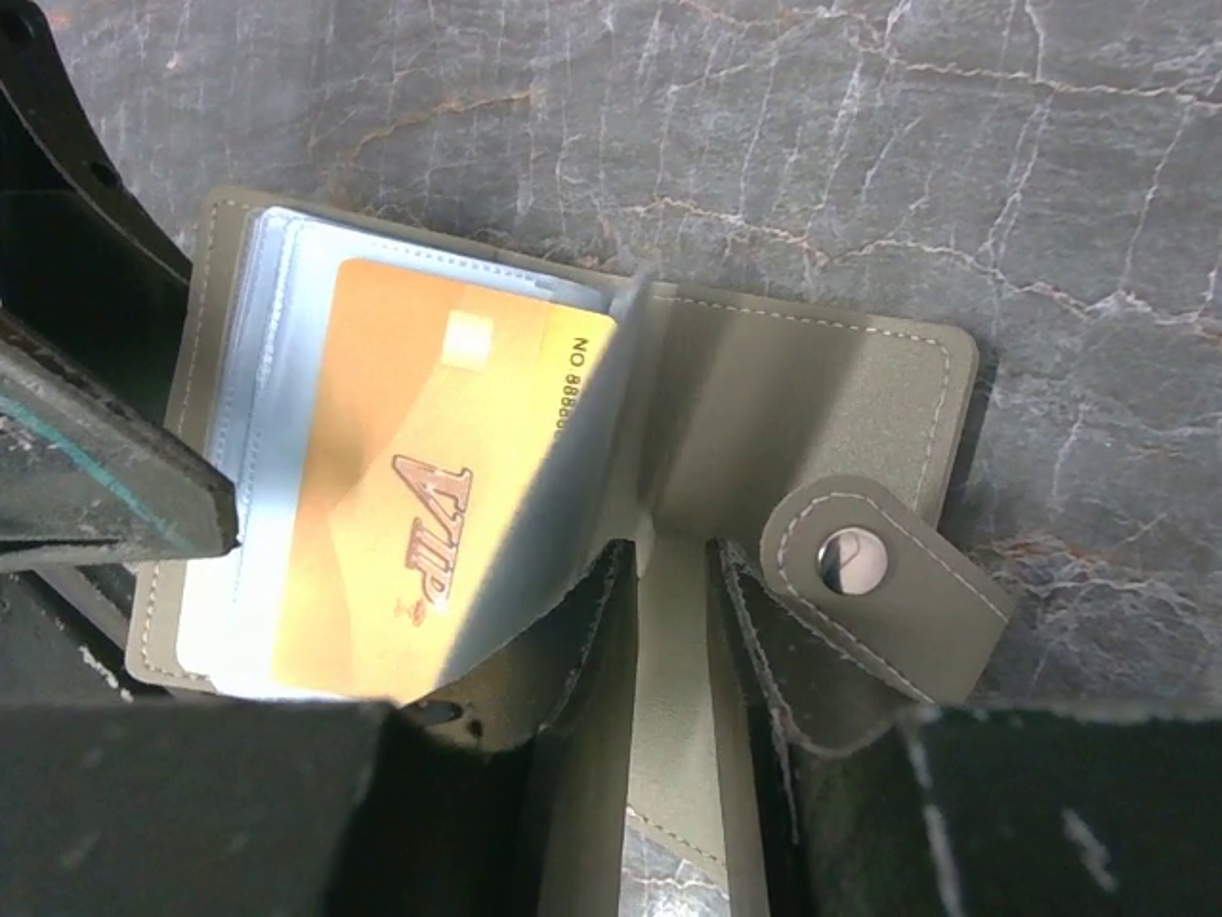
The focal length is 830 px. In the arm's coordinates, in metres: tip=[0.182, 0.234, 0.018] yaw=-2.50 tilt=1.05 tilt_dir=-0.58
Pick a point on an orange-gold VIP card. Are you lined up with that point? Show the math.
Orange-gold VIP card: pixel (461, 362)
Spot straight below the gripper: (688, 555)
Offset right in the image ≈ -0.038 m
Offset up in the image ≈ 0.037 m
Image right, in the arm's axes = (cos(yaw), sin(yaw)) = (cos(-2.50), sin(-2.50)) = (-0.801, -0.598)
Image up, in the arm's axes = (-sin(yaw), cos(yaw)) = (0.598, -0.801)
Move = offset right * image right + offset up * image up = -0.038 * (-0.801, -0.598) + 0.037 * (0.598, -0.801) = (0.053, -0.007) m
New position = tip + move = (0.182, 0.234) + (0.053, -0.007) = (0.235, 0.227) m
Length of the move = sqrt(0.053^2 + (-0.007)^2) = 0.053 m
Lined up (within 0.02 m)? 0.053 >= 0.02, so no
